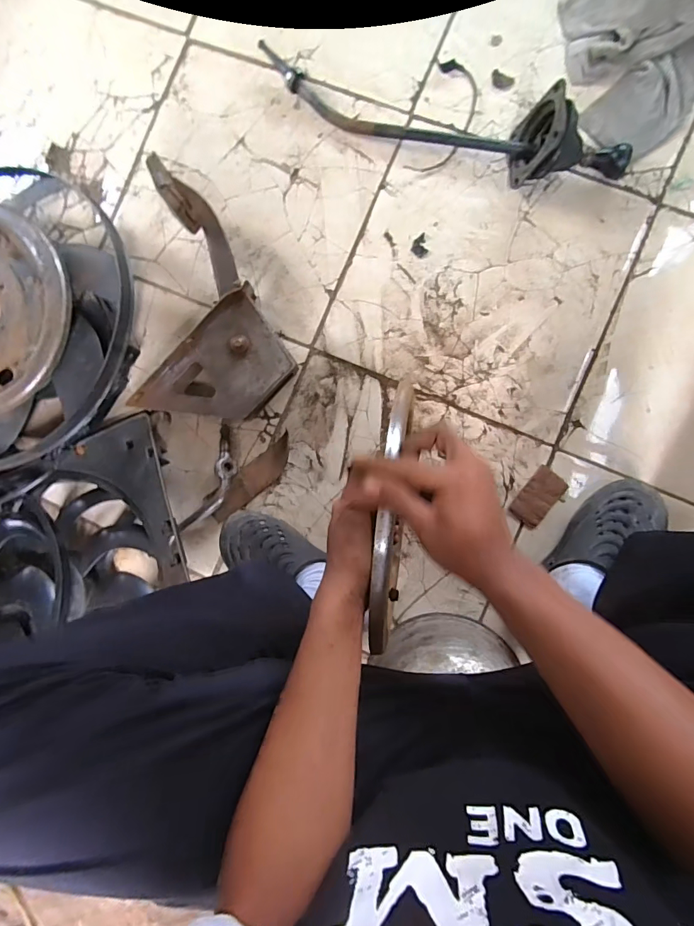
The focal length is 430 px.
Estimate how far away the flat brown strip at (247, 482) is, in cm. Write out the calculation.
Opposite edges: (214, 515), (288, 455)
True size ~ 15.5 cm
Size in pixels = sqrt((288 - 214)**2 + (515 - 455)**2) = 95 px
Depth = focal length * true size / size in pixels = 430 * 15.5 / 95 = 70.2 cm
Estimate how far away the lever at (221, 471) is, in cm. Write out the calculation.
Opposite edges: (227, 423), (181, 532)
True size ~ 19.0 cm
Size in pixels = sqrt((227 - 181)**2 + (532 - 423)**2) = 118 px
Depth = focal length * true size / size in pixels = 430 * 19.0 / 118 = 69.2 cm
